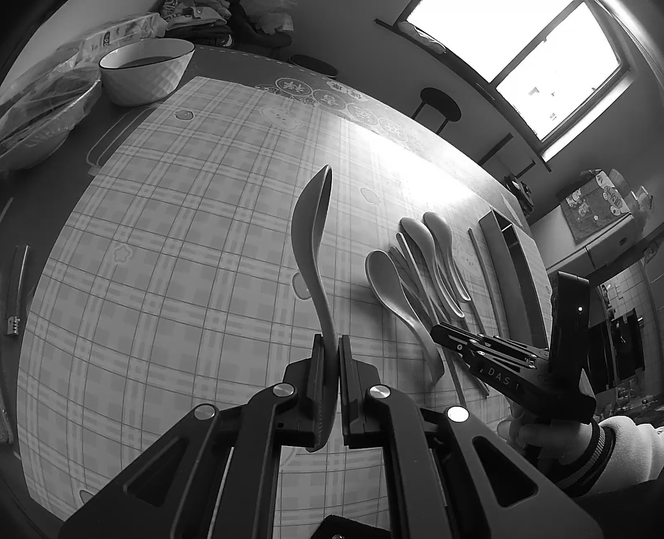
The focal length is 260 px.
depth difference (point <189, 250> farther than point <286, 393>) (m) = 0.108
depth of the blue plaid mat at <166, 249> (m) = 0.176
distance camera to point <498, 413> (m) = 0.256
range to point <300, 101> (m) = 0.363
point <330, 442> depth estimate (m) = 0.167
